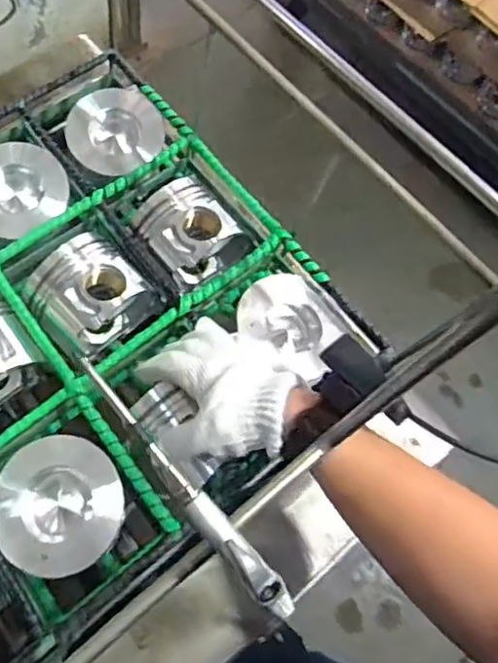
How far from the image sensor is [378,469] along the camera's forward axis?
0.448 m

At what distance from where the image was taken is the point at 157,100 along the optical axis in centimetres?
64.8

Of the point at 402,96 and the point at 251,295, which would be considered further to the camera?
the point at 402,96

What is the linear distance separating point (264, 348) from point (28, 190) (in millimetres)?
306

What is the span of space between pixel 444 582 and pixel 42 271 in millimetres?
413

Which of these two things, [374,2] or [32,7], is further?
[374,2]

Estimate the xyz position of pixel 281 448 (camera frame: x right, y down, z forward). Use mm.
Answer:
(19, 82, 471)

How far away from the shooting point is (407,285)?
50.60 inches

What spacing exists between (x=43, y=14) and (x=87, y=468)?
111.5cm

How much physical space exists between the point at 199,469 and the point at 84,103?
38.9 cm

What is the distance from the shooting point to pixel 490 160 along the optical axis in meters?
1.457

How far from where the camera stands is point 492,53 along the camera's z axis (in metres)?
1.317

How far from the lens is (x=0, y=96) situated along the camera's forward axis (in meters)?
0.730

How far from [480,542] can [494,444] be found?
1.115m

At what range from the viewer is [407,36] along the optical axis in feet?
4.691

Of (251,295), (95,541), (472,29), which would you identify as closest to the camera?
(95,541)

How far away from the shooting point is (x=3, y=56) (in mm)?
1214

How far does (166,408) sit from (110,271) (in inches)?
5.59

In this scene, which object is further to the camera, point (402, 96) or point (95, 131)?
point (402, 96)

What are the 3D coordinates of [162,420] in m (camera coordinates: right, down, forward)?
(-0.083, 0.077, 0.560)

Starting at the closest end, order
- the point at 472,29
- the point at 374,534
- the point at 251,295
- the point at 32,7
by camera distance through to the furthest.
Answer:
the point at 374,534 < the point at 251,295 < the point at 32,7 < the point at 472,29

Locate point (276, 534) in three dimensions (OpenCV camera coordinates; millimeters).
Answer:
(19, 183, 601)

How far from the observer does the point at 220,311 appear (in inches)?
27.74
